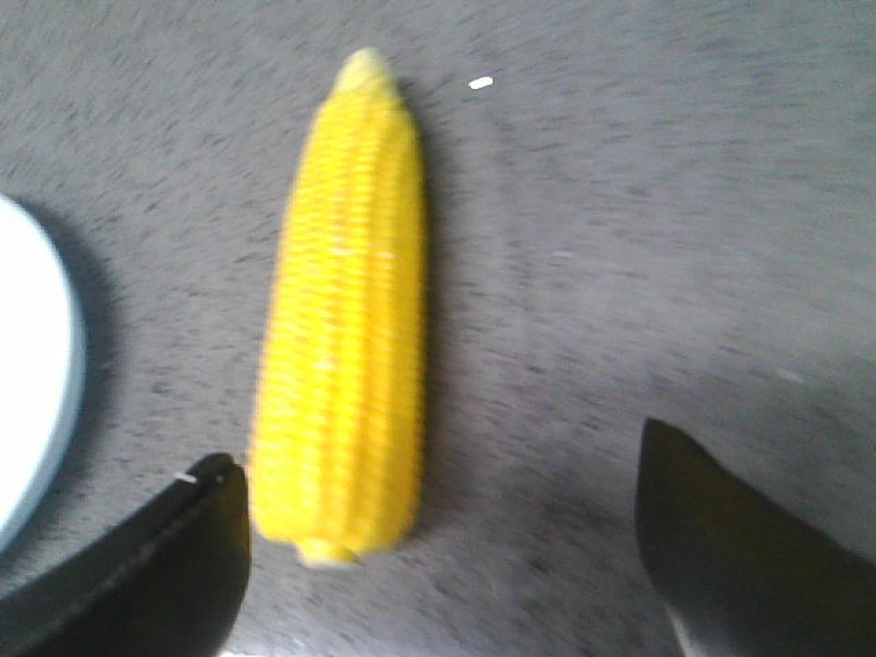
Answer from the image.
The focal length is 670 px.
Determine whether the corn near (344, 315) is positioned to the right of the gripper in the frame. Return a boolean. False
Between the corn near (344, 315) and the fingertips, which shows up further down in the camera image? The fingertips.
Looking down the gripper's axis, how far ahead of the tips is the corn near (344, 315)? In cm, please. 8.8 cm.
